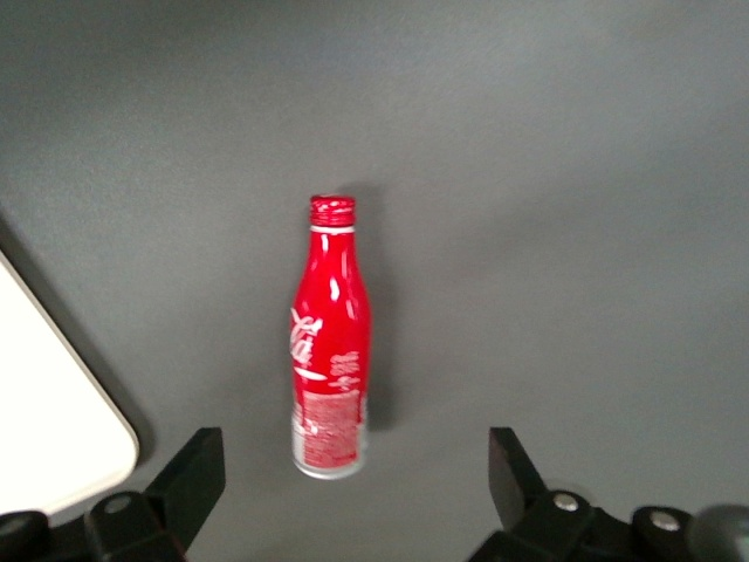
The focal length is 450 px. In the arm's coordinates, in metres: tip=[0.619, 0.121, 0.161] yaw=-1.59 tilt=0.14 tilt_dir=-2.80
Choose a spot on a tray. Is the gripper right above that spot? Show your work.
Tray: pixel (53, 410)
Where the gripper would land: (354, 317)
Offset right in the image ≈ -0.220 m
Offset up in the image ≈ -0.078 m
Image right, in the arm's axes = (cos(yaw), sin(yaw)) = (cos(-1.59), sin(-1.59)) = (-0.019, -1.000)
Image up, in the arm's axes = (-sin(yaw), cos(yaw)) = (1.000, -0.019)
Move = offset right × image right + offset up × image up = -0.220 × (-0.019, -1.000) + (-0.078) × (1.000, -0.019) = (-0.074, 0.221) m
Goal = tip + move = (0.619, 0.121) + (-0.074, 0.221) = (0.545, 0.342) m
Distance to move = √((-0.074)² + 0.221²) = 0.233 m
Lined up (within 0.02 m)? 0.233 ≥ 0.02, so no
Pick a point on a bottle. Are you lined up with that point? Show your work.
Bottle: pixel (329, 340)
Where the gripper would land: (354, 317)
Offset right in the image ≈ -0.015 m
Offset up in the image ≈ -0.012 m
Image right, in the arm's axes = (cos(yaw), sin(yaw)) = (cos(-1.59), sin(-1.59)) = (-0.019, -1.000)
Image up, in the arm's axes = (-sin(yaw), cos(yaw)) = (1.000, -0.019)
Move = offset right × image right + offset up × image up = -0.015 × (-0.019, -1.000) + (-0.012) × (1.000, -0.019) = (-0.012, 0.015) m
Goal = tip + move = (0.619, 0.121) + (-0.012, 0.015) = (0.607, 0.136) m
Distance to move = √((-0.012)² + 0.015²) = 0.019 m
Lined up (within 0.02 m)? 0.019 < 0.02, so yes
